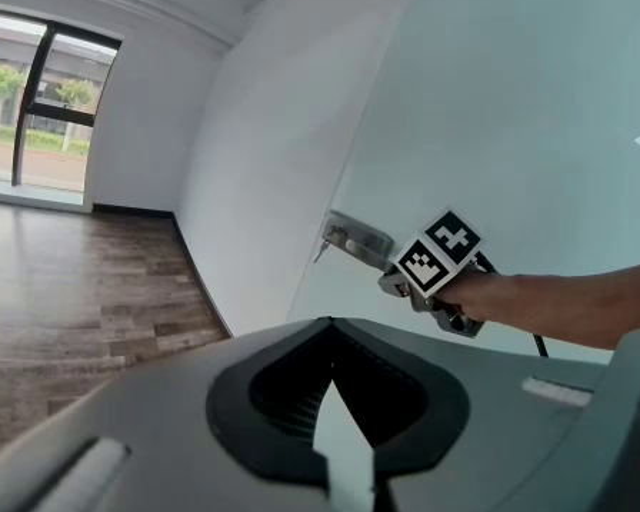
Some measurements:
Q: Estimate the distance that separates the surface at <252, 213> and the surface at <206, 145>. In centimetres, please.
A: ~103.1 cm.
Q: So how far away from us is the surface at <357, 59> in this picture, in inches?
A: ~23.1 in.
